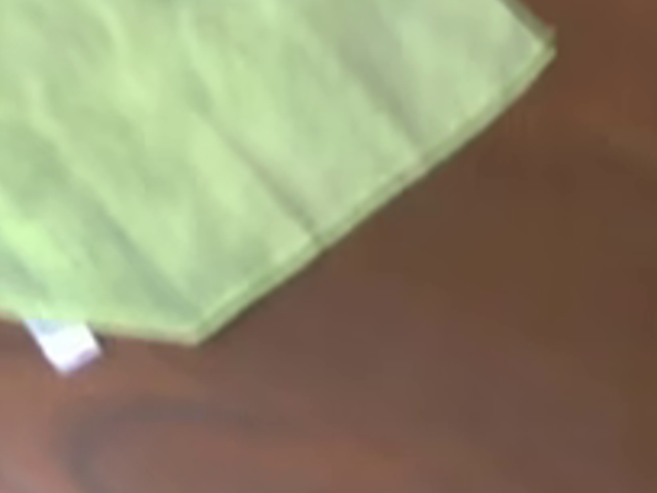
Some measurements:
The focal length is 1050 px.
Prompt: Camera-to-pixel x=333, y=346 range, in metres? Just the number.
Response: 0.481

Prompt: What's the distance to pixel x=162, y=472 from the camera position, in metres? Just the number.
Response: 0.470

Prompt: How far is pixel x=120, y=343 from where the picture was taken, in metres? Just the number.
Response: 0.491

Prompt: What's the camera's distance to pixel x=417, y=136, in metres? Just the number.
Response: 0.508

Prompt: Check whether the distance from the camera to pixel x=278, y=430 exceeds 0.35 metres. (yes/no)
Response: yes

